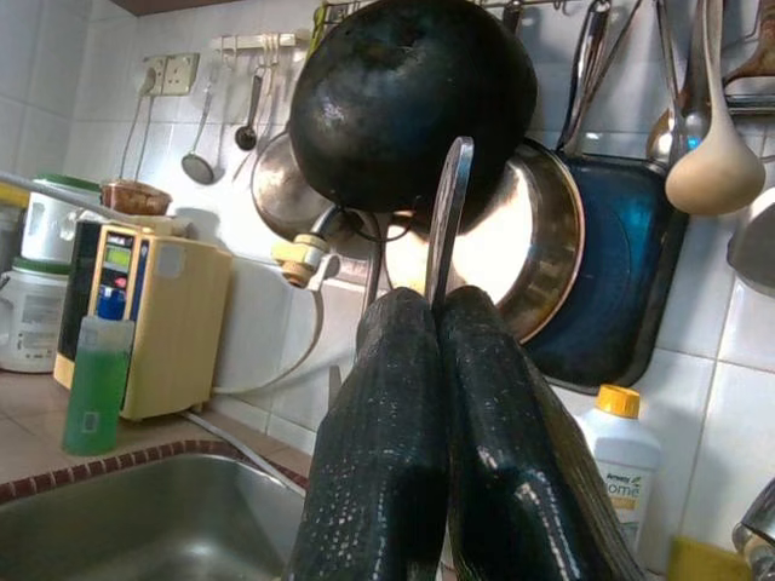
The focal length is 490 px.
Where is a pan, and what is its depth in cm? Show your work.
Location: (598, 341)
Edges: (587, 393), (628, 159)
Size in the image = √((628 − 587)² + (393 − 159)²) = 238 px
Real size ≈ 25.7 cm
Depth = focal length × real size ÷ size in the image = 490 × 25.7 ÷ 238 = 52.9 cm
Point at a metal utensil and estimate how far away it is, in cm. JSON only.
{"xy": [246, 138], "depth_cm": 81.5}
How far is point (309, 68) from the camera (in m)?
0.573
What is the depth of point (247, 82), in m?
0.866
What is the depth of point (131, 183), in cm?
80.6
